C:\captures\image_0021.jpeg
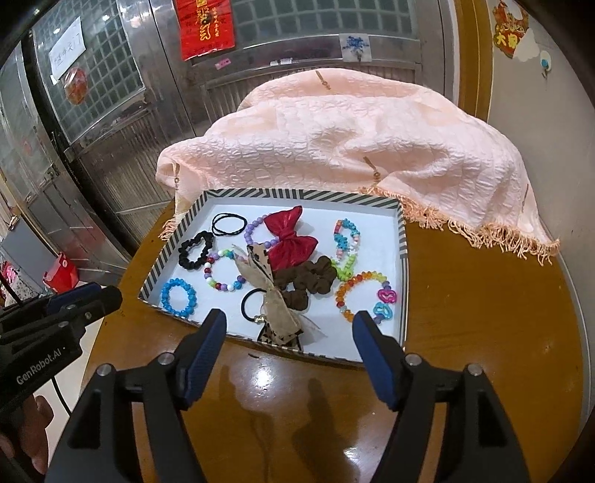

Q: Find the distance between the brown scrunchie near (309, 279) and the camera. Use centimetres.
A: The depth of the brown scrunchie near (309, 279) is 25.4 centimeters.
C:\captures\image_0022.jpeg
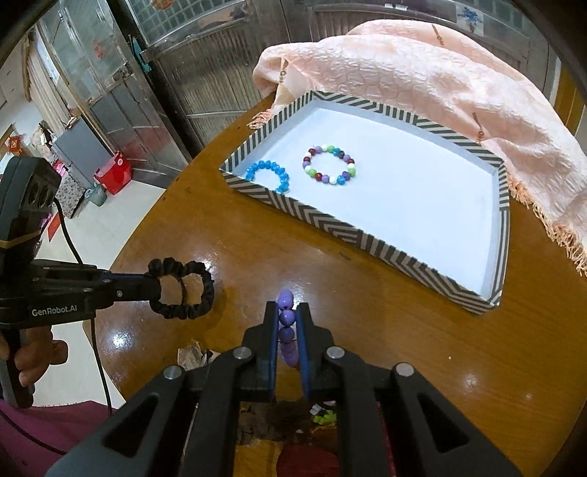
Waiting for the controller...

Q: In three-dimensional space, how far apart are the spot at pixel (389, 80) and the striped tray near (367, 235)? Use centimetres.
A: As the crow flies, the spot at pixel (389, 80) to the striped tray near (367, 235) is 27.9 centimeters.
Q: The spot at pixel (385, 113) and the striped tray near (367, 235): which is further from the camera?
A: Of the spot at pixel (385, 113) and the striped tray near (367, 235), the one farther from the camera is the spot at pixel (385, 113).
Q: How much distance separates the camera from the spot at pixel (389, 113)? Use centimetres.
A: The scene depth at the spot at pixel (389, 113) is 26.3 centimeters.
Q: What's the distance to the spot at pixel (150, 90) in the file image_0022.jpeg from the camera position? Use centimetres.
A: From the lens, the spot at pixel (150, 90) in the file image_0022.jpeg is about 82.2 centimeters away.
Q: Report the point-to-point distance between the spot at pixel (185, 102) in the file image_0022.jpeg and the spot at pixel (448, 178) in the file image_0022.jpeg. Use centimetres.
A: Straight-line distance, the spot at pixel (185, 102) in the file image_0022.jpeg to the spot at pixel (448, 178) in the file image_0022.jpeg: 124.9 centimeters.
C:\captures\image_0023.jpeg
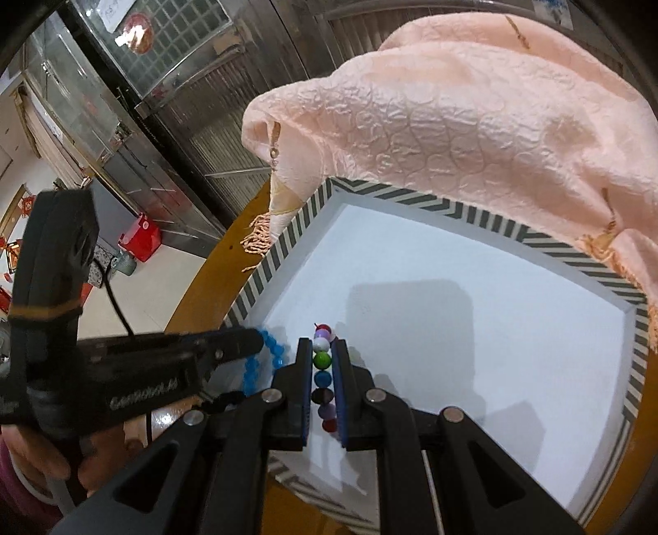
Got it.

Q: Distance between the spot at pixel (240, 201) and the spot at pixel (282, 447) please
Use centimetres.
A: Taking depth into account, the spot at pixel (240, 201) and the spot at pixel (282, 447) are 120.1 centimeters apart.
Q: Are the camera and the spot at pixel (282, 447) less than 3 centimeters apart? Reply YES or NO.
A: NO
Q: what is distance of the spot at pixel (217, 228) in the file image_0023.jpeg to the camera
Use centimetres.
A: The range from the camera to the spot at pixel (217, 228) in the file image_0023.jpeg is 132.3 centimeters.
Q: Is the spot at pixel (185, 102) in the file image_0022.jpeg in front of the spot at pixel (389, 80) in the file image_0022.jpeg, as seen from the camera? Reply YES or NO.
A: NO
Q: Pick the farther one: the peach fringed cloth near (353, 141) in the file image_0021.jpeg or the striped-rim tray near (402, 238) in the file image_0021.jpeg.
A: For the peach fringed cloth near (353, 141) in the file image_0021.jpeg versus the striped-rim tray near (402, 238) in the file image_0021.jpeg, the deeper object is the peach fringed cloth.
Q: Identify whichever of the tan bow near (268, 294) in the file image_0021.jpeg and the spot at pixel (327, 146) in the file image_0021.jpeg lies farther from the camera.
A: When the tan bow near (268, 294) in the file image_0021.jpeg and the spot at pixel (327, 146) in the file image_0021.jpeg are compared by camera distance, the farther is the spot at pixel (327, 146) in the file image_0021.jpeg.
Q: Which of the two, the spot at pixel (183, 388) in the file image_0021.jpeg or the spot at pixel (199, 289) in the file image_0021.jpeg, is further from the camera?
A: Measured from the camera, the farther of the spot at pixel (183, 388) in the file image_0021.jpeg and the spot at pixel (199, 289) in the file image_0021.jpeg is the spot at pixel (199, 289) in the file image_0021.jpeg.
